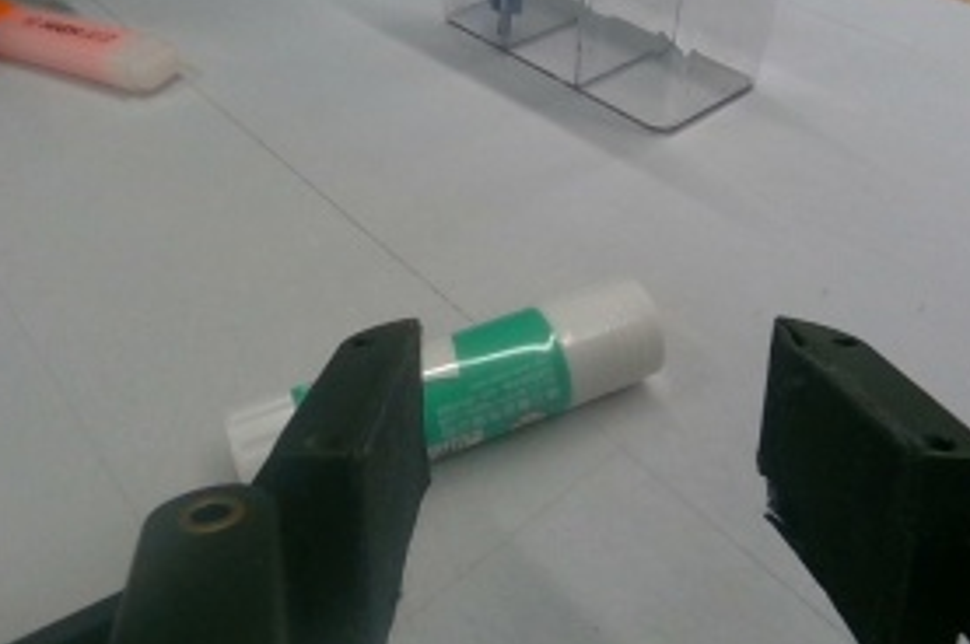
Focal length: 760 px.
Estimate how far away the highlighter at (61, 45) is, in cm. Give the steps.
Physical size ≈ 2.3 cm
Edges: (55, 70), (69, 15)
Size in the image = √((69 − 55)² + (70 − 15)²) = 57 px
Depth = focal length × physical size / size in the image = 760 × 2.3 / 57 = 30.7 cm
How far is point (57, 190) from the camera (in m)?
0.244
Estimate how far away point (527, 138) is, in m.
0.266
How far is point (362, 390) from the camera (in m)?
0.082
